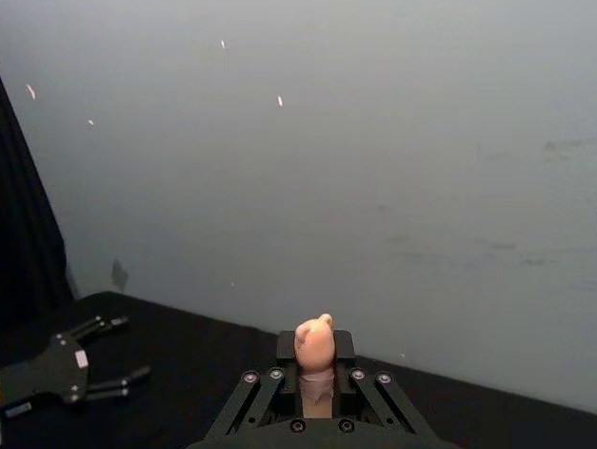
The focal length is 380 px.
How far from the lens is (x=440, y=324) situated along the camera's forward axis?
1.535 feet

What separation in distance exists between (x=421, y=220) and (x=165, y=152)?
428 mm

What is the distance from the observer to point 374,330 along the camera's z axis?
520 mm

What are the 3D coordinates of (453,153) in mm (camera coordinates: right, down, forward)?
(165, -76, 399)

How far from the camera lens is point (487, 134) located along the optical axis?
0.378 meters

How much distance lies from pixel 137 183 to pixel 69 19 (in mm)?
304

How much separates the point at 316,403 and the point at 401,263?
0.342 metres

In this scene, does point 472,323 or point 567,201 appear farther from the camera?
point 472,323

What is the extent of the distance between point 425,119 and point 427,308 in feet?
0.753

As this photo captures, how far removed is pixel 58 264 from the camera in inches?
35.36

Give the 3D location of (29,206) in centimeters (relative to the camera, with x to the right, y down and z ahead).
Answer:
(-61.3, -4.2, 84.5)

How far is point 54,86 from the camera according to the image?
726mm

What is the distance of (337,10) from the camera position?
41.4 cm

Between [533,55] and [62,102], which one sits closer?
[533,55]

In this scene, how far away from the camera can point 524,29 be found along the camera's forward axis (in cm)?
33.6

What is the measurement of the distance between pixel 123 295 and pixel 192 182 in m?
0.366

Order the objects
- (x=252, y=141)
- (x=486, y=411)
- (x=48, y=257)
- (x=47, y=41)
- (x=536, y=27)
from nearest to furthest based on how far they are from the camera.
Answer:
(x=536, y=27) < (x=486, y=411) < (x=252, y=141) < (x=47, y=41) < (x=48, y=257)

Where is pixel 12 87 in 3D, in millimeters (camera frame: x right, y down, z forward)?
(-623, -299, 805)

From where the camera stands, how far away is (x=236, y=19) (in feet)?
1.581

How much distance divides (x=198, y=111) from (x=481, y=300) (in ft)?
1.519

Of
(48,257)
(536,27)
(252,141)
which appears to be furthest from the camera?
(48,257)

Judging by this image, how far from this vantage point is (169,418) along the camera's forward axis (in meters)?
0.469

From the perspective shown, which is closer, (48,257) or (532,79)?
(532,79)
